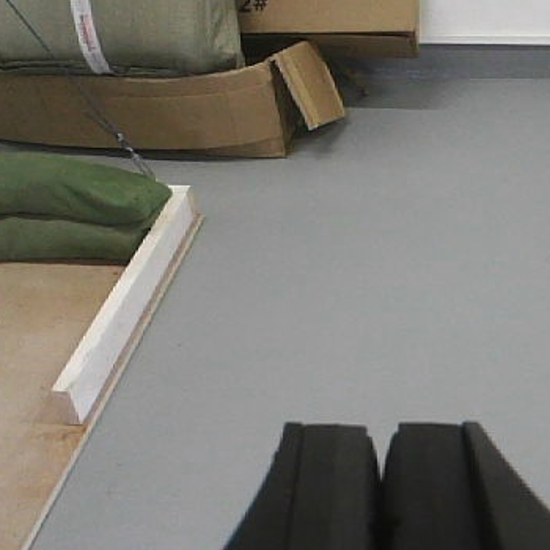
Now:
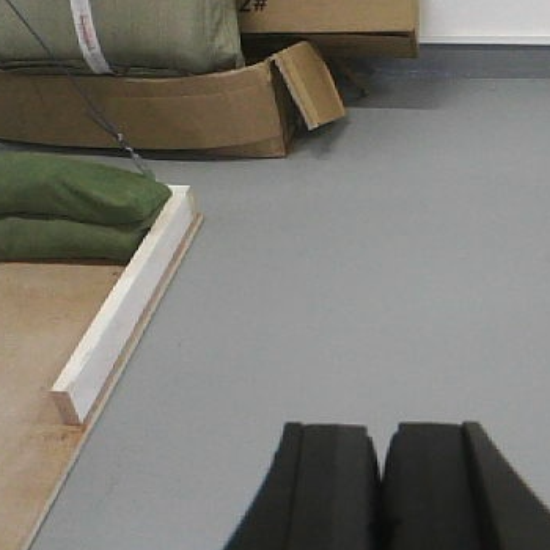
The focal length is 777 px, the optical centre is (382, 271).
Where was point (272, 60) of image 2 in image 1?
[272, 60]
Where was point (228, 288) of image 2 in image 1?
[229, 288]
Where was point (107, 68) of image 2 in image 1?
[107, 68]
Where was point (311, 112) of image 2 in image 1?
[312, 112]
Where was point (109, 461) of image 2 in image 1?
[109, 461]
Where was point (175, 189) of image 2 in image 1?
[175, 189]
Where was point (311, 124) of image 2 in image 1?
[312, 125]
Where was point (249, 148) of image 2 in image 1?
[249, 148]
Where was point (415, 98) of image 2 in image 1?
[416, 98]
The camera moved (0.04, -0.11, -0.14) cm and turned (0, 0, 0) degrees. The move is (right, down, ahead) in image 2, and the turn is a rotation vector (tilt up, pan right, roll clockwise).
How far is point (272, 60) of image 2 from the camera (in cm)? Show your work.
In image 1: (272, 60)
Lens distortion: small
Without the rotation = (272, 60) rotated by (0, 0, 0) degrees = (272, 60)
Shift in x = 272 - 272 = 0 px, too small to triangulate
Estimated depth ≈ 199.9 cm
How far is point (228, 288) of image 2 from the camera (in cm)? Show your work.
In image 1: (229, 288)
Lens distortion: small
Without the rotation = (229, 288) rotated by (0, 0, 0) degrees = (229, 288)
Shift in x = 229 - 228 = 1 px, too small to triangulate
Estimated depth ≈ 165.4 cm
